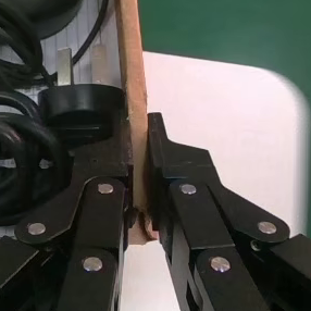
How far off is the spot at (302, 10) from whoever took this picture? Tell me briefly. The camera sees the spot at (302, 10) at a depth of 130.4 centimeters.
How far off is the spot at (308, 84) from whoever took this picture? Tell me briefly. The camera sees the spot at (308, 84) at a depth of 124.7 centimeters.
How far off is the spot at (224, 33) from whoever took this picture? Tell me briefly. The camera sees the spot at (224, 33) at a depth of 128.4 centimeters.
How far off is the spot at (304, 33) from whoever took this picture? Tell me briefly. The camera sees the spot at (304, 33) at a depth of 128.7 centimeters.
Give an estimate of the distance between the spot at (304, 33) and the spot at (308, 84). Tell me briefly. Measured in 3D, the distance from the spot at (304, 33) to the spot at (308, 84) is 15.0 centimeters.
